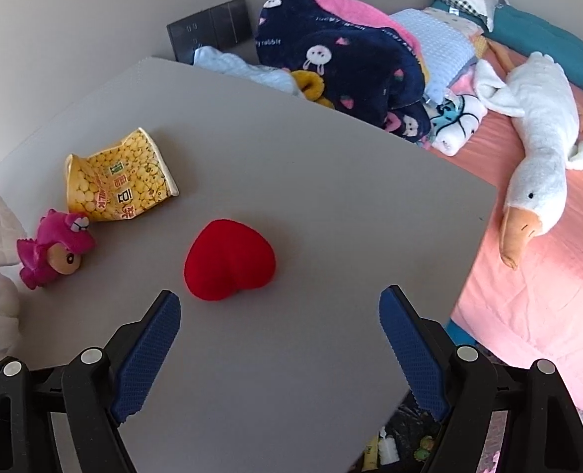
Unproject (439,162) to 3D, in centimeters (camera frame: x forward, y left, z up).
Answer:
(20.9, -11.4, 5.5)

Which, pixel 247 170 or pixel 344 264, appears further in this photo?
pixel 247 170

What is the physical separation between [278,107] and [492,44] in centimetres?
137.1

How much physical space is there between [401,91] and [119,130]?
36.6cm

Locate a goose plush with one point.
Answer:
(537,138)

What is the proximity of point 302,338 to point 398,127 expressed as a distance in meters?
0.37

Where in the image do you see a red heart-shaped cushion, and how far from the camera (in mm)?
(229, 260), 150 mm

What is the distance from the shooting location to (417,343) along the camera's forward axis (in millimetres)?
84

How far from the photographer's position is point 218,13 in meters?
0.41

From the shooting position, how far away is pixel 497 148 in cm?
59.3

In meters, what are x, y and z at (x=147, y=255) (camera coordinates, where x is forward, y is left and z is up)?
(0.178, 0.091, -0.013)

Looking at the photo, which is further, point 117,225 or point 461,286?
point 117,225

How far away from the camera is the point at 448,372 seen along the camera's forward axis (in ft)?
0.23

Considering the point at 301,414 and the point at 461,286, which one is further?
the point at 461,286

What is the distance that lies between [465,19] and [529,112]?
0.82 meters

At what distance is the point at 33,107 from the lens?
0.27 m

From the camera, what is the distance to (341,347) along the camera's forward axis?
0.14 meters

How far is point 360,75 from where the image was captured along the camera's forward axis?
0.37 meters

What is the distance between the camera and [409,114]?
42.7 cm
